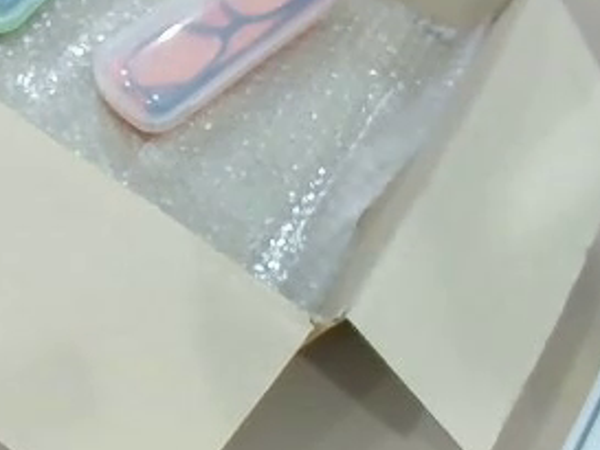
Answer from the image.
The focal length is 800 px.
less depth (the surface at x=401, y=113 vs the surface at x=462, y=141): surface at x=462, y=141
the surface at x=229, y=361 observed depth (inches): 12.9
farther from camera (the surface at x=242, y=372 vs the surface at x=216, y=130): surface at x=216, y=130
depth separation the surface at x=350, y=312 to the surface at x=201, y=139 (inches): 4.9
